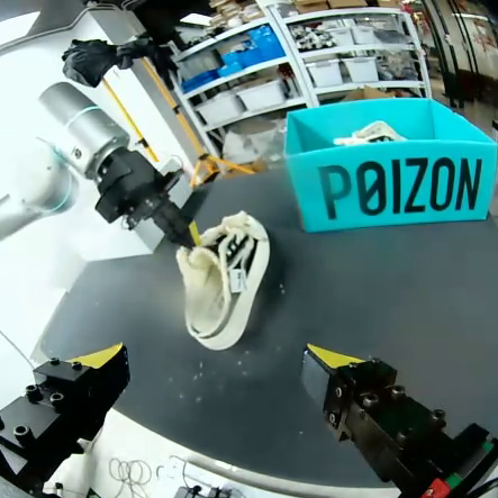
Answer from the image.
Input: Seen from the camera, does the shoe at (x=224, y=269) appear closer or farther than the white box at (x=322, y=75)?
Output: closer
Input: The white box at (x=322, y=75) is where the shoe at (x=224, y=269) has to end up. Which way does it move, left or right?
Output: right
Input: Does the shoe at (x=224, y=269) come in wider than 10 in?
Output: No
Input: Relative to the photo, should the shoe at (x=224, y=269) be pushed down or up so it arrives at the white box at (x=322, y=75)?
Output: up
